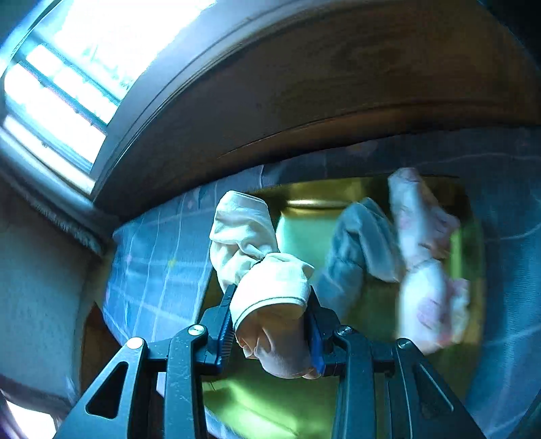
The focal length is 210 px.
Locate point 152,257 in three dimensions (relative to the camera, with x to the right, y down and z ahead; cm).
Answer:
(-29.1, 5.5, 45.6)

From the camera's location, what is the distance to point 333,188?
236mm

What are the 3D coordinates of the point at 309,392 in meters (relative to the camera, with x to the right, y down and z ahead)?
(0.045, 0.180, 0.184)

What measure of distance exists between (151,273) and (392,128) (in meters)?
0.565

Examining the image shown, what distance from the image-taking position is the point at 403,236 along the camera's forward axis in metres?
0.158

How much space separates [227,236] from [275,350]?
0.285ft

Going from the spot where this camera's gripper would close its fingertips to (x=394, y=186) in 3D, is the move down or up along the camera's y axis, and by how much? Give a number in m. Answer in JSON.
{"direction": "up", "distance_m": 0.085}

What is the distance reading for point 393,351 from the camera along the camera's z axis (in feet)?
0.207

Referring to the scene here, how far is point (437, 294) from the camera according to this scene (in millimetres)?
118

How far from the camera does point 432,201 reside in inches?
5.91

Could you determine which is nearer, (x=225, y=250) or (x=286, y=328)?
(x=286, y=328)

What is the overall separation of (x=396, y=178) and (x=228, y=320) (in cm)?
19.6

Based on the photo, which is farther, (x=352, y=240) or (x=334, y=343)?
(x=352, y=240)

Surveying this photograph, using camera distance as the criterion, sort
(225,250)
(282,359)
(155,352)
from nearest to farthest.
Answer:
(155,352) → (282,359) → (225,250)

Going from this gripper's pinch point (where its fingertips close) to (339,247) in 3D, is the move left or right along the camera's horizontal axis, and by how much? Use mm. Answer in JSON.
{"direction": "right", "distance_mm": 63}

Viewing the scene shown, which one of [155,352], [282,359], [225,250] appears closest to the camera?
[155,352]

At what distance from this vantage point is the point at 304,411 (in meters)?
0.175

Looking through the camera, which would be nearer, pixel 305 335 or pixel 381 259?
pixel 305 335

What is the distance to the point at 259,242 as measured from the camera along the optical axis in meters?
0.148

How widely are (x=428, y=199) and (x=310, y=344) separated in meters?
0.167

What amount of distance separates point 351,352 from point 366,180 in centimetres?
19.4

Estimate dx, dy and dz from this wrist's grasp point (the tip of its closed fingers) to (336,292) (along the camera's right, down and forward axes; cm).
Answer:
(5.6, 1.3, 4.0)

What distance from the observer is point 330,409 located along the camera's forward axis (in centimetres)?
16.2

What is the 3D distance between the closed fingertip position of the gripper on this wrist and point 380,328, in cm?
12.7

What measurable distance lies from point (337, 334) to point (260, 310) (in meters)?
0.035

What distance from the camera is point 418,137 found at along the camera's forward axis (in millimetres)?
220

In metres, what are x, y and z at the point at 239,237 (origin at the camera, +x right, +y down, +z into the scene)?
(-0.021, 0.002, 0.145)
